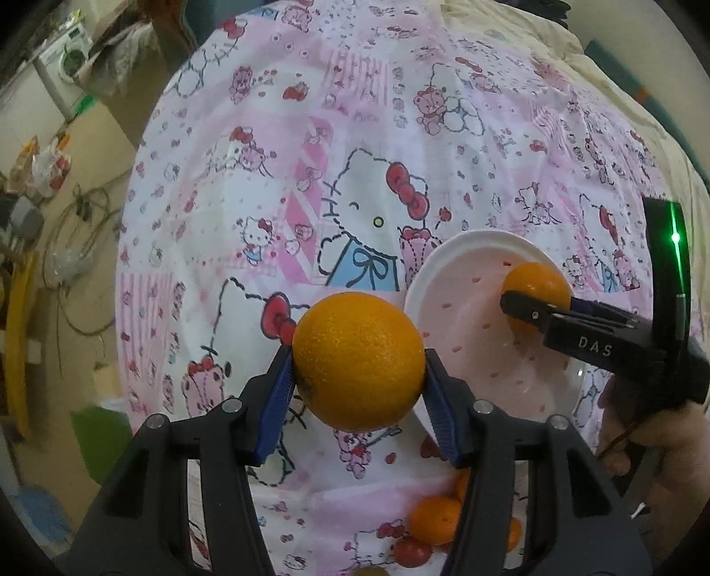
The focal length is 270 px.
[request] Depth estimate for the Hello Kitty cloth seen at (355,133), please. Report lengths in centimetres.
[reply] about 24 centimetres
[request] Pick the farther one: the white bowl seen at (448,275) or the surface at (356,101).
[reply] the surface at (356,101)
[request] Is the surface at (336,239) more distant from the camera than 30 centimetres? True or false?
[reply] false
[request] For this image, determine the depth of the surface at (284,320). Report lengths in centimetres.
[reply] about 17 centimetres
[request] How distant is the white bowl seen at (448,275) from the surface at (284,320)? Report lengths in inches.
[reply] about 5 inches
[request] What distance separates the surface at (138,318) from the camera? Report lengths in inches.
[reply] about 7 inches
